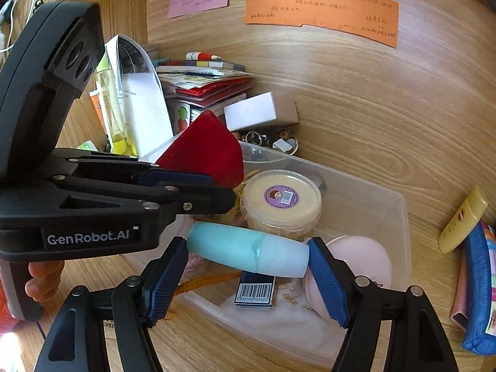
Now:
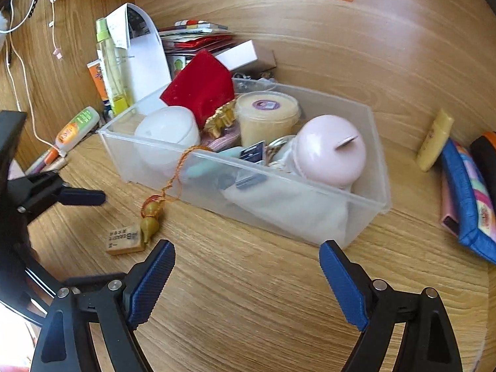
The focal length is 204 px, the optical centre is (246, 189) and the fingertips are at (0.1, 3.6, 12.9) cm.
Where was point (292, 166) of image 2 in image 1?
[303, 292]
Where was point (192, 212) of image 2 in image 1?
[184, 312]
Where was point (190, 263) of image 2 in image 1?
[179, 366]
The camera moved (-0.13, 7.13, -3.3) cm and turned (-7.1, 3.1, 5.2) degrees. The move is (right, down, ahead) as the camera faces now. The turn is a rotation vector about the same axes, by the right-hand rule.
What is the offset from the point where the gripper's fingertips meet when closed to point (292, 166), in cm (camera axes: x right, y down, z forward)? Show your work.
Same point in image 1: (303, 292)
Lens distortion: too large to triangulate
Depth ≈ 16.4 cm
Right of the camera = (x - centre x) · depth / focal length = (292 - 246) · 16.4 / 204 = 3.7 cm
Down from the camera = (y - centre y) · depth / focal length = (166 - 189) · 16.4 / 204 = -1.8 cm
Offset = (right, down, depth) - fingertips = (3.7, -1.8, 16.4) - (0.1, 3.6, 12.9) = (3.6, -5.4, 3.5) cm
If I closed now, would that point be between the fingertips? no
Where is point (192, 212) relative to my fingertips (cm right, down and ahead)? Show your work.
Same point in image 1: (184, 312)
Lens distortion: too large to triangulate
Depth ≈ 19.4 cm
Right of the camera ≈ -5.3 cm
Down from the camera ≈ 2.3 cm
Offset = (right, down, depth) - fingertips = (-5.3, 2.3, 19.4) - (0.1, 3.6, 12.9) = (-5.4, -1.3, 6.5) cm
If I closed now, would that point be between the fingertips? no
